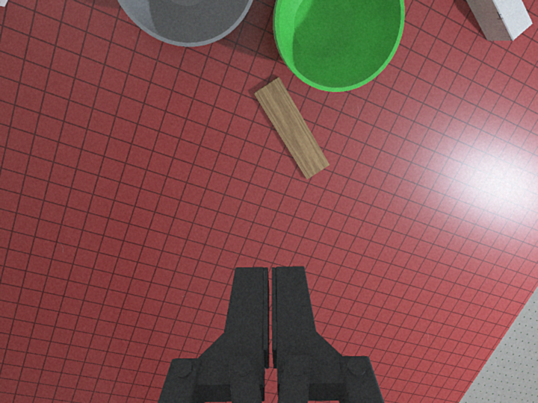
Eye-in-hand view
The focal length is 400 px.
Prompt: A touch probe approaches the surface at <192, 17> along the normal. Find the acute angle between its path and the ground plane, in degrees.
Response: 46

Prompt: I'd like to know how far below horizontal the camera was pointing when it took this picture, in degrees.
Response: 66

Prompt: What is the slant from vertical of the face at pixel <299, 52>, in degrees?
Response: 50

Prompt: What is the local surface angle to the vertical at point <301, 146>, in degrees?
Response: 90

